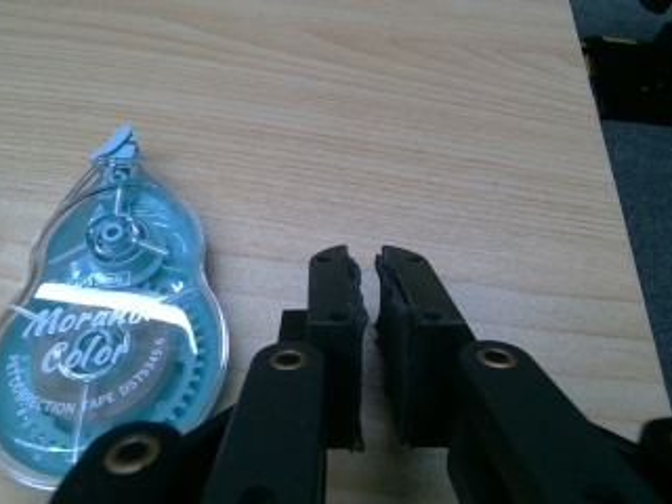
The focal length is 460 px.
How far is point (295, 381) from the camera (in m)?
0.06
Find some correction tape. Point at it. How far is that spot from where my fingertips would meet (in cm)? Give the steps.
Where the fingertips would meet: at (360, 278), depth: about 11.2 cm
Correction tape: at (106, 347), depth: about 9.4 cm
Ahead = object depth - fingertip depth = 9.4 - 11.2 = -1.8 cm
Right of the fingertips: about -5.4 cm
Down from the fingertips: about 1.3 cm
Total distance = sqrt(ahead^2 + right^2 + down^2) = sqrt((-1.8)^2 + (-5.4)^2 + 1.3^2) = 5.8 cm
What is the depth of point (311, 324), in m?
0.07
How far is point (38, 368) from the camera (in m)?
0.09
